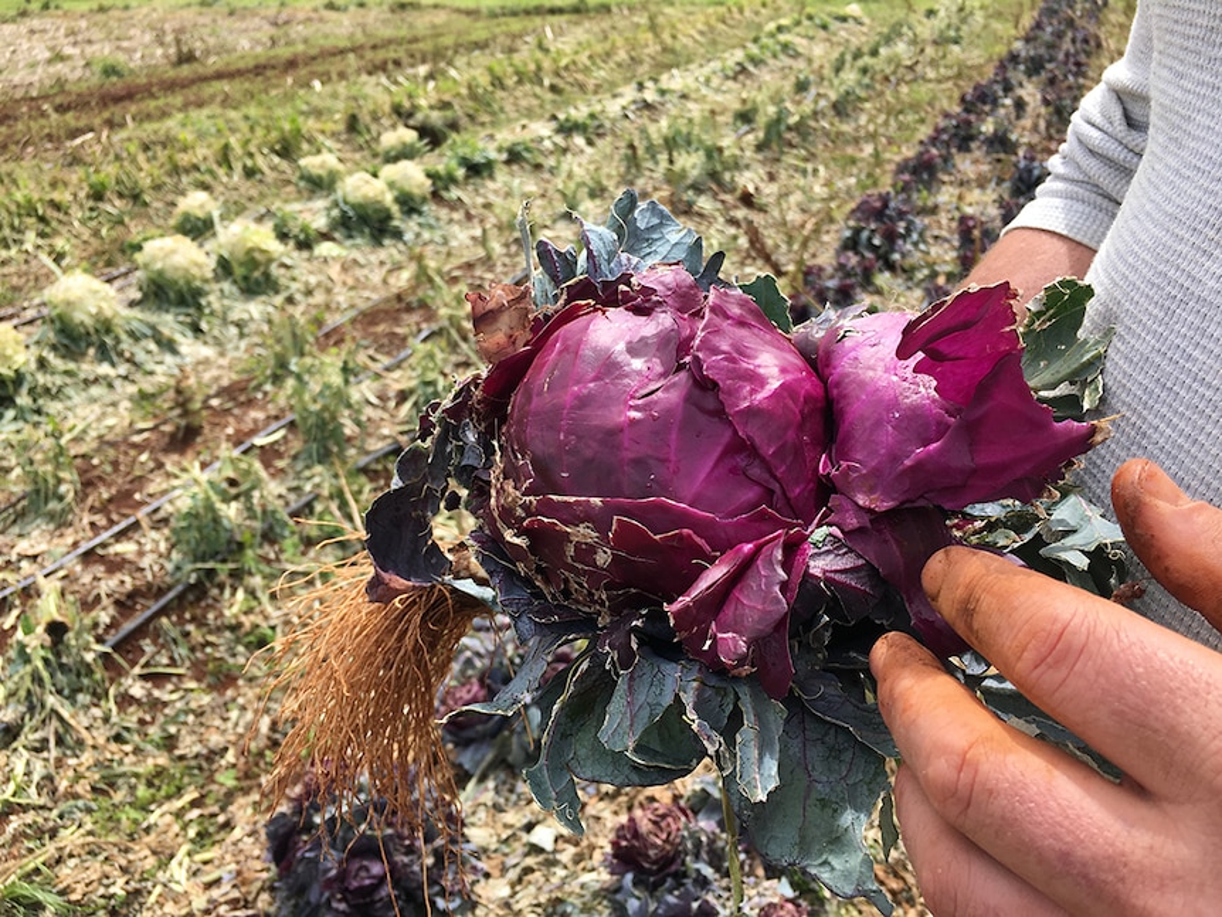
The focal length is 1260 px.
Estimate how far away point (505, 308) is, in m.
0.504
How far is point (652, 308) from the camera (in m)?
0.484
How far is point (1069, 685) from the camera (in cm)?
37.2
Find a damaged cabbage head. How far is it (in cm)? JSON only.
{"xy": [725, 464], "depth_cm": 44.9}
